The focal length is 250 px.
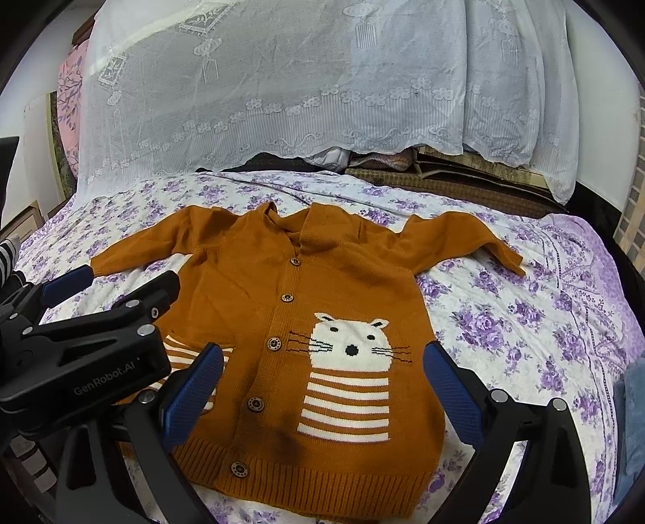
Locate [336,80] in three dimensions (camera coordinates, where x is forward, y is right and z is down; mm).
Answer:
(481, 28, -482)

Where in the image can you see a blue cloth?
(633, 423)

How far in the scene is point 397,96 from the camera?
0.46 m

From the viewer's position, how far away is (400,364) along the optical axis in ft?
0.64

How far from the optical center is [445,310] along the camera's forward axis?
0.26m

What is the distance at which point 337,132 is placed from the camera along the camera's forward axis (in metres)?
0.56

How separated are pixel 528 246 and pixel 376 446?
1.345 ft

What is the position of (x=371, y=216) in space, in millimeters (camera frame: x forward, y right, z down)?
(409, 79, -97)

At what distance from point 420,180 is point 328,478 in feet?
2.07

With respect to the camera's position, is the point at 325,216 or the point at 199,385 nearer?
the point at 199,385

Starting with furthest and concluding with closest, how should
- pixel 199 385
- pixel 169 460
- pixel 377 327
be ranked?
pixel 377 327, pixel 199 385, pixel 169 460

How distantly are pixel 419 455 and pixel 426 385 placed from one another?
0.200 ft

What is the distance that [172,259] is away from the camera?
33.2 centimetres

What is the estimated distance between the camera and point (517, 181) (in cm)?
49.6

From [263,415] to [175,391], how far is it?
4.39 inches

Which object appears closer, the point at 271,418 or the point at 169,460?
the point at 169,460

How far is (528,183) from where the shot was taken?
0.49 meters

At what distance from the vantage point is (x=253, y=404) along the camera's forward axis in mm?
165
